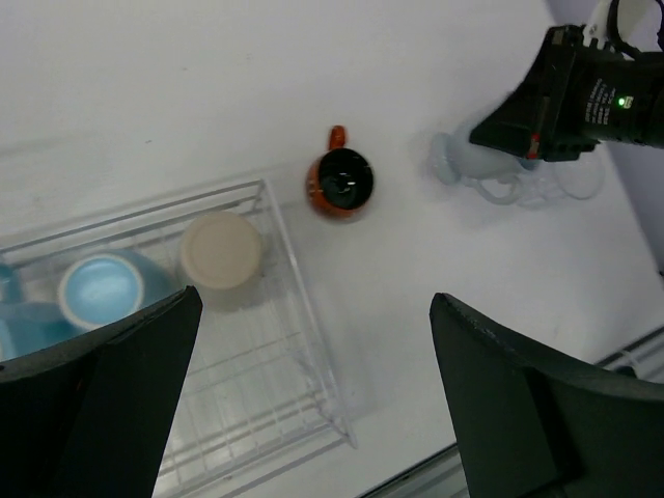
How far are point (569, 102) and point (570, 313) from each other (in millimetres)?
392

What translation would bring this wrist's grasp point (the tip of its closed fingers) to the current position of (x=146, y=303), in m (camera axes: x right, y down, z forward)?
(-0.137, 0.022, 0.164)

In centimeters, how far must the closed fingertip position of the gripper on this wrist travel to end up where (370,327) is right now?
37.0

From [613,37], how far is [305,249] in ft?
1.15

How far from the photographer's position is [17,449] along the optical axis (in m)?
0.07

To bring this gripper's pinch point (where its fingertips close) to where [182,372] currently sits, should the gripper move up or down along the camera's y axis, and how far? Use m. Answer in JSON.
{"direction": "down", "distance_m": 0.023}

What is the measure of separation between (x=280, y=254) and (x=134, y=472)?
392mm

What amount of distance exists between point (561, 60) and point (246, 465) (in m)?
0.48

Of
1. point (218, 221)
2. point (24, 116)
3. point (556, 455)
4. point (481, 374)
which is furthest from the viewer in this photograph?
point (24, 116)

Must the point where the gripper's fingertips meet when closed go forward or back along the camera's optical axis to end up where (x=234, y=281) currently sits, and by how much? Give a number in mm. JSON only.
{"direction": "forward", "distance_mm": 152}

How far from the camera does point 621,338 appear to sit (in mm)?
608

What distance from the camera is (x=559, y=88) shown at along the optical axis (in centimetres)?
30.0

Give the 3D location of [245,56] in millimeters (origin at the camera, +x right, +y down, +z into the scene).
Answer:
(-109, -251, 519)

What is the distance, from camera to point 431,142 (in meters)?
0.57

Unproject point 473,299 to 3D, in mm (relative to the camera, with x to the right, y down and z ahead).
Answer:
(195, 65, 551)

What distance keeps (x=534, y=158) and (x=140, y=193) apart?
1.324ft

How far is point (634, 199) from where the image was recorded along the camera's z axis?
687 millimetres

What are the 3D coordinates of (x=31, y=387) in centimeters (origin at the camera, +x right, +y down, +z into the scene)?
(-5.0, 2.3, 6.8)

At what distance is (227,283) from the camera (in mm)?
300

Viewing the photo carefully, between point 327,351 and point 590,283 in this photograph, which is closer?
point 327,351

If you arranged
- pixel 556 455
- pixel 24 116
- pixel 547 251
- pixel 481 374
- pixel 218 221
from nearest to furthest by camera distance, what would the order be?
1. pixel 556 455
2. pixel 481 374
3. pixel 218 221
4. pixel 24 116
5. pixel 547 251

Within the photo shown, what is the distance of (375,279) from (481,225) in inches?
7.16

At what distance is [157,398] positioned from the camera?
0.11 m

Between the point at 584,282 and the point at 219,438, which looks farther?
the point at 584,282

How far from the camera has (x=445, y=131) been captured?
0.58 metres

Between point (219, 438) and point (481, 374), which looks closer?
point (481, 374)

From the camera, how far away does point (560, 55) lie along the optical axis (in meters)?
0.30
